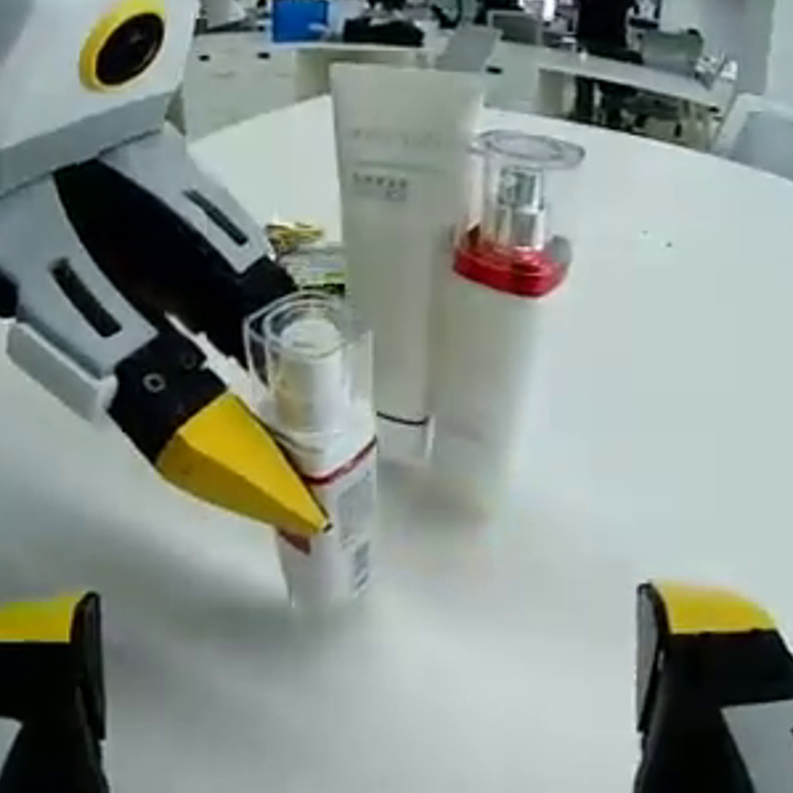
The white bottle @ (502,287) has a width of 4.2 centimeters.
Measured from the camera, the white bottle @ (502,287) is 18.8 centimeters away.
